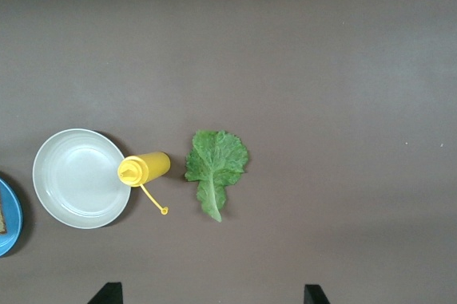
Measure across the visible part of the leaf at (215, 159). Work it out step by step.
True size ≈ 13.9 cm
Opposite edges: (197, 199), (228, 133)
Size in the image = √((228 - 197)² + (199 - 133)²) = 73 px
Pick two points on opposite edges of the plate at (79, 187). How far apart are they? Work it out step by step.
True size ≈ 19.8 cm
Opposite edges: (70, 129), (90, 228)
Size in the image = √((90 - 70)² + (228 - 129)²) = 101 px
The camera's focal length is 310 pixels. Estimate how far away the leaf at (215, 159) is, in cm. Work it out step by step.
Distance = focal length × true size / size in the image = 310 × 13.9 / 73 = 59.0 cm
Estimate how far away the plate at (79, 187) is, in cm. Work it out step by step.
Distance = focal length × true size / size in the image = 310 × 19.8 / 101 = 60.8 cm
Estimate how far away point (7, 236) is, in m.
0.640
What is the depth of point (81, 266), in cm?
65.6
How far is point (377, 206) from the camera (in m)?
0.597
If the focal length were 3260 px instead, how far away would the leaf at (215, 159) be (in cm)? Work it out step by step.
Distance = focal length × true size / size in the image = 3260 × 13.9 / 73 = 620.7 cm
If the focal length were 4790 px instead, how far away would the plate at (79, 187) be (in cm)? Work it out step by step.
Distance = focal length × true size / size in the image = 4790 × 19.8 / 101 = 939.0 cm
